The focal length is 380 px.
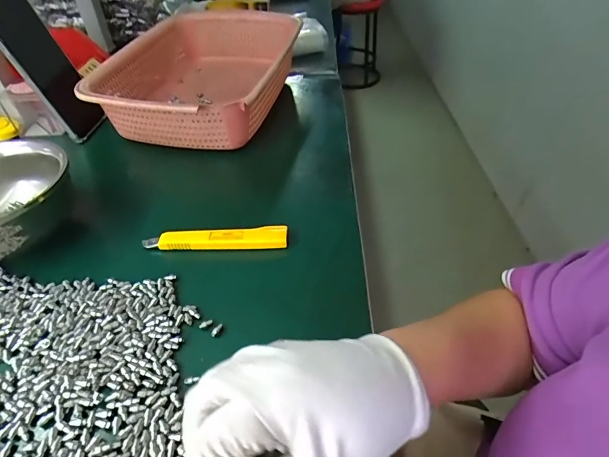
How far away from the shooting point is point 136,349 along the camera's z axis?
0.269m

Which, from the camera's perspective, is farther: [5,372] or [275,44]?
[275,44]

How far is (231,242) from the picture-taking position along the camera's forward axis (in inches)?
13.21

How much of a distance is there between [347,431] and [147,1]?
794 millimetres

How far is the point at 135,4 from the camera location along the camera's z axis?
69.9 centimetres

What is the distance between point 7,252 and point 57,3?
0.617 meters

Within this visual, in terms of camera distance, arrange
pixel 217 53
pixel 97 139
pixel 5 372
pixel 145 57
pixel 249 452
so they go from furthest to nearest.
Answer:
pixel 217 53
pixel 145 57
pixel 97 139
pixel 5 372
pixel 249 452

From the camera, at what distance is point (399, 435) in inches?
7.25

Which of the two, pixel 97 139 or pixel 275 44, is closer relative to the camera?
pixel 97 139

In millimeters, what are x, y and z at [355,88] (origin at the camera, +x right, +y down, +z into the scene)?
(347, -948, 2612)

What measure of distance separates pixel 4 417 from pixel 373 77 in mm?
2471

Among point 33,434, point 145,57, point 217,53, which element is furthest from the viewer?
point 217,53

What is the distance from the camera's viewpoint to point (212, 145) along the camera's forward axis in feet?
1.456

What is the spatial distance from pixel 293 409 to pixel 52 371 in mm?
189

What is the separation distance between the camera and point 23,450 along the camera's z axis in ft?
0.740

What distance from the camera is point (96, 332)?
0.278 meters

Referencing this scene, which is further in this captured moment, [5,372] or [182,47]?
[182,47]

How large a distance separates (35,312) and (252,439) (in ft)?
0.752

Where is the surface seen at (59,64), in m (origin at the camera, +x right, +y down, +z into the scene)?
(-0.305, -0.205, 0.480)

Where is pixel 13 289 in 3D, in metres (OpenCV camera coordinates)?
(-0.236, 0.050, 0.312)

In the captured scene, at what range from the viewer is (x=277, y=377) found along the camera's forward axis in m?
0.175

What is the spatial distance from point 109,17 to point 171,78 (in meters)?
0.262

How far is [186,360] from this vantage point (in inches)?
10.46
